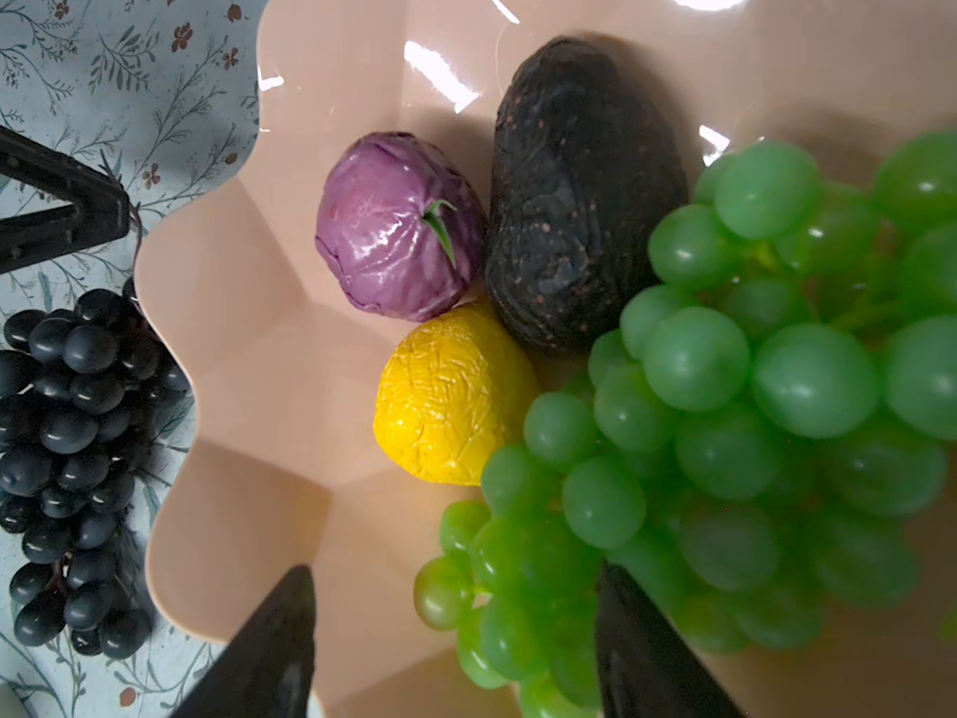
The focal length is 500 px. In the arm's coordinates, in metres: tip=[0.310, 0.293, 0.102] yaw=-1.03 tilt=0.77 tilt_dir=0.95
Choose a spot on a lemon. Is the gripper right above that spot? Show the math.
Lemon: pixel (456, 386)
Where the gripper would land: (499, 556)
Error right in the picture ≈ -0.012 m
Error up in the picture ≈ 0.040 m
Picture right, in the arm's axes = (cos(yaw), sin(yaw)) = (cos(-1.03), sin(-1.03)) = (0.515, -0.857)
Picture up, in the arm's axes = (-sin(yaw), cos(yaw)) = (0.857, 0.515)
Move = error right × picture right + error up × picture up = -0.012 × (0.515, -0.857) + 0.040 × (0.857, 0.515) = (0.028, 0.031) m
Target = tip + move = (0.310, 0.293) + (0.028, 0.031) = (0.338, 0.324) m
Distance to move = √(0.028² + 0.031²) = 0.042 m
Lined up (within 0.02 m)? 0.042 ≥ 0.02, so no
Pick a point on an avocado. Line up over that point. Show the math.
Avocado: pixel (590, 180)
Where the gripper would land: (499, 556)
Error right in the picture ≈ 0.029 m
Error up in the picture ≈ 0.087 m
Picture right, in the arm's axes = (cos(yaw), sin(yaw)) = (cos(-1.03), sin(-1.03)) = (0.515, -0.857)
Picture up, in the arm's axes = (-sin(yaw), cos(yaw)) = (0.857, 0.515)
Move = error right × picture right + error up × picture up = 0.029 × (0.515, -0.857) + 0.087 × (0.857, 0.515) = (0.089, 0.020) m
Target = tip + move = (0.310, 0.293) + (0.089, 0.020) = (0.399, 0.313) m
Distance to move = √(0.089² + 0.020²) = 0.091 m
Lined up before the move (within 0.02 m)? 0.091 ≥ 0.02, so no
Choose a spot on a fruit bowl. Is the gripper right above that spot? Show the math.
Fruit bowl: pixel (829, 28)
Where the gripper would land: (499, 556)
Error right in the picture ≈ 0.089 m
Error up in the picture ≈ 0.123 m
Picture right, in the arm's axes = (cos(yaw), sin(yaw)) = (cos(-1.03), sin(-1.03)) = (0.515, -0.857)
Picture up, in the arm's axes = (-sin(yaw), cos(yaw)) = (0.857, 0.515)
Move = error right × picture right + error up × picture up = 0.089 × (0.515, -0.857) + 0.123 × (0.857, 0.515) = (0.151, -0.013) m
Target = tip + move = (0.310, 0.293) + (0.151, -0.013) = (0.461, 0.280) m
Distance to move = √(0.151² + (-0.013)²) = 0.152 m
Lined up (within 0.02 m)? 0.152 ≥ 0.02, so no
